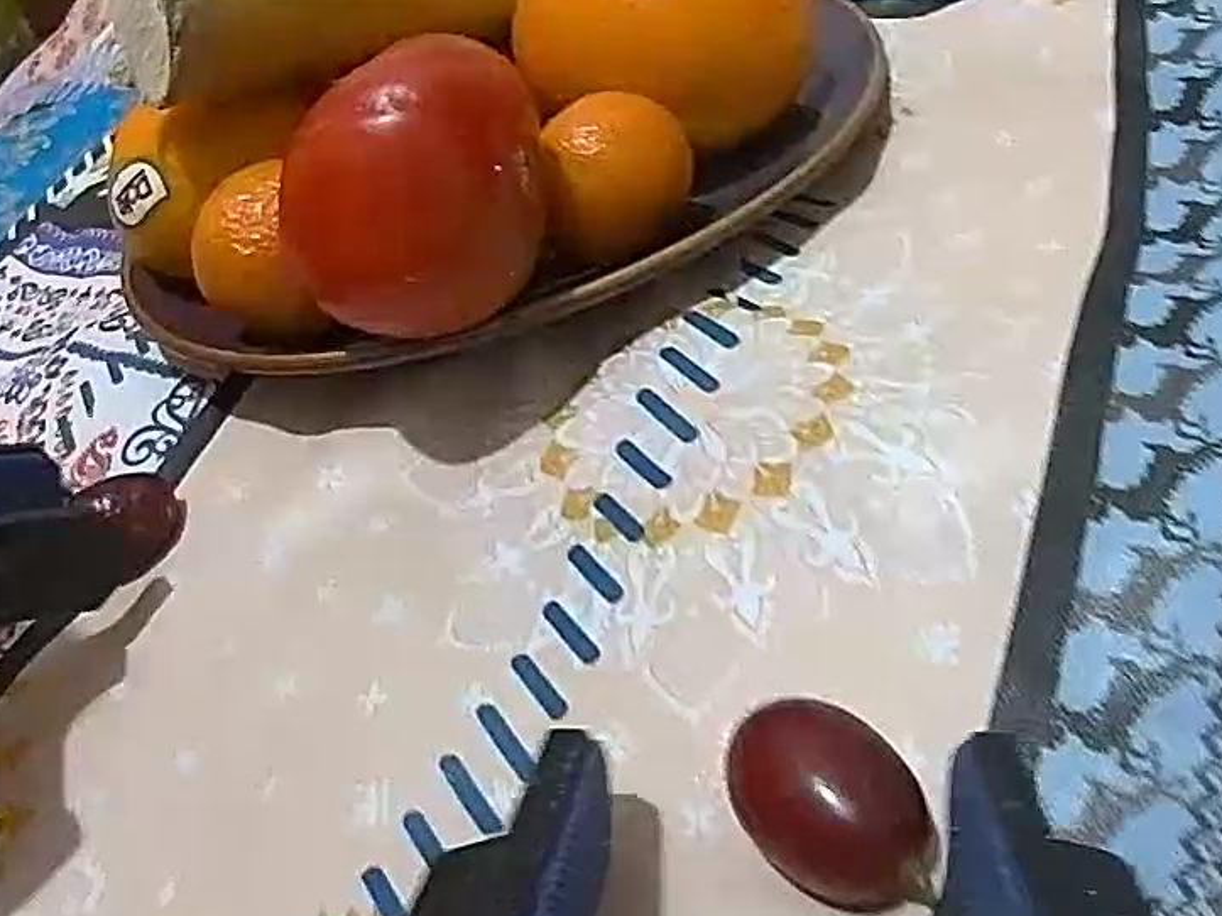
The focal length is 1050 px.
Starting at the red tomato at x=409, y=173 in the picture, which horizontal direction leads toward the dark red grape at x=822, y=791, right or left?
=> right
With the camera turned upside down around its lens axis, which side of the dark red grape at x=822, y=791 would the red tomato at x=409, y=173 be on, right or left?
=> right
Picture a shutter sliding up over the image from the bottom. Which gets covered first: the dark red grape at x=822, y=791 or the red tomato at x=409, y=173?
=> the dark red grape
